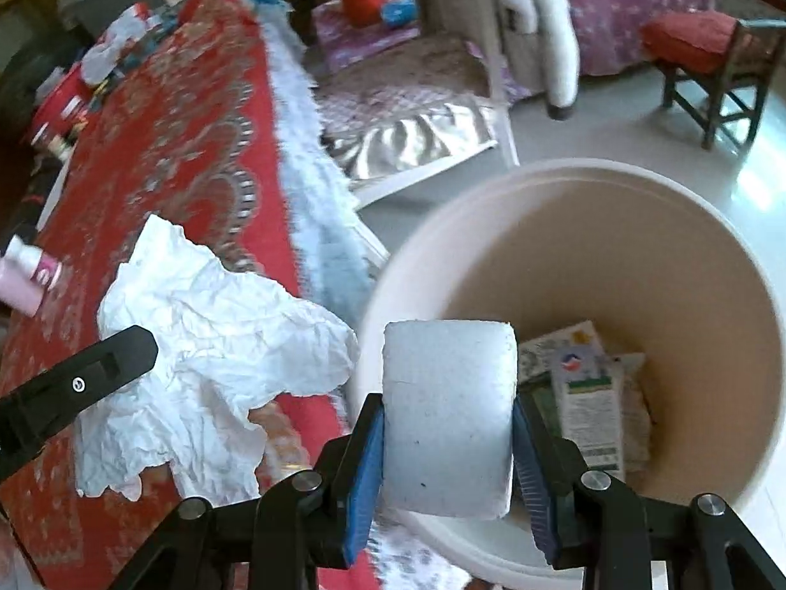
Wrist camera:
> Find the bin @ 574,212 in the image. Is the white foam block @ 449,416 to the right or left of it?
Left.
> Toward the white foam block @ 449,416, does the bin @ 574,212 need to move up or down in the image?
Down.
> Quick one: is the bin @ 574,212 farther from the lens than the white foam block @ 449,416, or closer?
Farther.
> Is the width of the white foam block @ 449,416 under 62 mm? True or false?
True.
